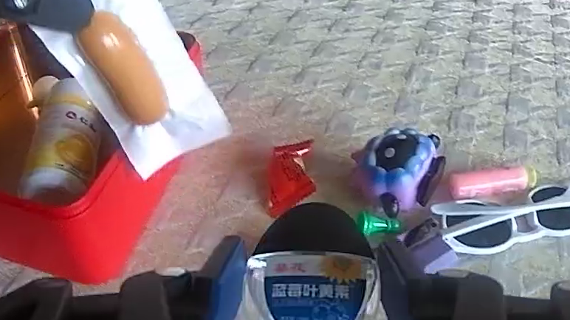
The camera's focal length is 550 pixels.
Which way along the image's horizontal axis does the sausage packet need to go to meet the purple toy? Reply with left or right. right
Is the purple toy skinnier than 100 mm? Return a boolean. true
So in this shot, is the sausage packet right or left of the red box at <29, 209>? right
